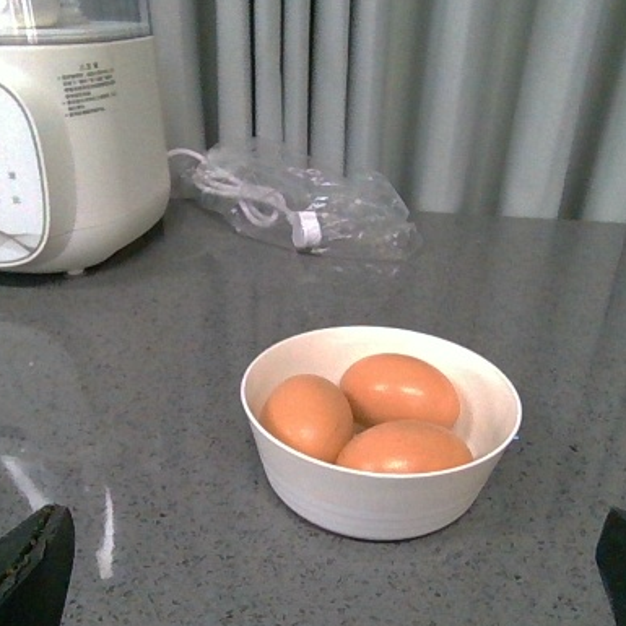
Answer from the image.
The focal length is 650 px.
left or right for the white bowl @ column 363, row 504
For the white bowl @ column 363, row 504, it's right.
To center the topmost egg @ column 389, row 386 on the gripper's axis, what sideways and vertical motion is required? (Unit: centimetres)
The sideways and vertical offset from the gripper's axis to the topmost egg @ column 389, row 386 is 4.4 centimetres right and 7.9 centimetres down.
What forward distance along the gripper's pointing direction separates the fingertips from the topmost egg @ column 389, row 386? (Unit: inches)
7.0 inches from the fingertips.
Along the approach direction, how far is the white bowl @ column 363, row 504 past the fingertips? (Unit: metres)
Roughly 0.109 metres.
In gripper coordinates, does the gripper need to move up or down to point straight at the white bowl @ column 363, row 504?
In the gripper frame, pointing straight at the white bowl @ column 363, row 504 requires the gripper to move down.
